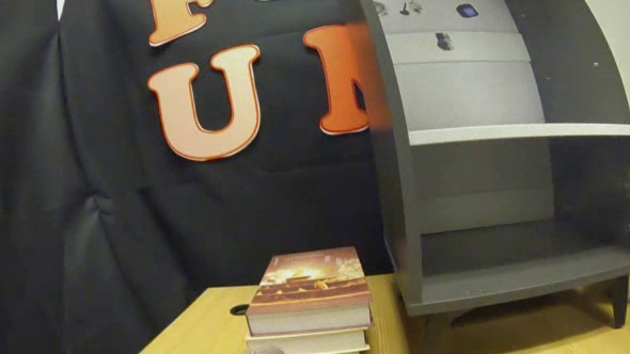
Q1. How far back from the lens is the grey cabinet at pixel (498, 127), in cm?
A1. 33.2 cm

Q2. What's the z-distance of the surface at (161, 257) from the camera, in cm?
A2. 89.0 cm

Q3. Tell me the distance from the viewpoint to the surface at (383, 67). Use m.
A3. 0.338 m

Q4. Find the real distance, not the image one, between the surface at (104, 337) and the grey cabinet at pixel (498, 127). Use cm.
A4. 98.2 cm

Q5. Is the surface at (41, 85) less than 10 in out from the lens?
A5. no

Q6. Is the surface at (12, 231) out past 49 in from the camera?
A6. no

